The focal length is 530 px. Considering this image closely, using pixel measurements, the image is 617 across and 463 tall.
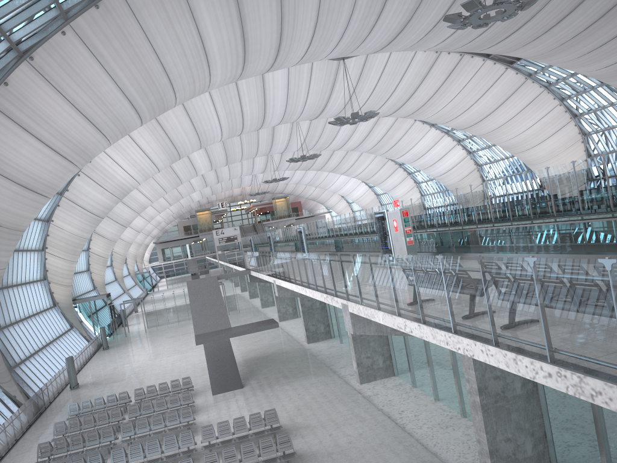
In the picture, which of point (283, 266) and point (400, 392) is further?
point (400, 392)

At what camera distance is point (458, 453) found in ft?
48.2

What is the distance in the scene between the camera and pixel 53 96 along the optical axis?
22.6 m

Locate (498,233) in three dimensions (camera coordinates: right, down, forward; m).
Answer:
(4.99, 0.06, 14.03)

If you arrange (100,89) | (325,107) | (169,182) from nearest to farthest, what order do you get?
(100,89) < (325,107) < (169,182)

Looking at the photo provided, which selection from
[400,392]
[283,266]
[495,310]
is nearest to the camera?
[495,310]

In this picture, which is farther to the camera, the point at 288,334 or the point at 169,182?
the point at 169,182

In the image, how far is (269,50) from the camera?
92.7 ft

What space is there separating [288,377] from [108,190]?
986 inches

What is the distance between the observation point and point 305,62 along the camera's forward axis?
3316 centimetres

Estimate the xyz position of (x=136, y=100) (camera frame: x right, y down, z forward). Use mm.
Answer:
(-8356, -6366, 25955)

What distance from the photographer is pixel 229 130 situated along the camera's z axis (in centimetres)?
4607

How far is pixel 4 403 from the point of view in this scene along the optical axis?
83.5ft

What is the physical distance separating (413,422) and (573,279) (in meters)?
14.0

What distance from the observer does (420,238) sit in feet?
61.3

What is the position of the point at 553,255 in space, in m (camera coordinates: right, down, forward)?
(5.46, 0.53, 11.91)

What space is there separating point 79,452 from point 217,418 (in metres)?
5.00

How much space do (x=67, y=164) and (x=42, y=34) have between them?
24.6 ft

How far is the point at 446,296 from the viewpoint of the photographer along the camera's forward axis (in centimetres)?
712

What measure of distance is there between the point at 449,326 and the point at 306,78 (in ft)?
125

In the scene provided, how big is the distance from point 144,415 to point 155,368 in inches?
408

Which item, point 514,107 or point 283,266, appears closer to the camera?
point 283,266

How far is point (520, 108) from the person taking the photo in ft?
162
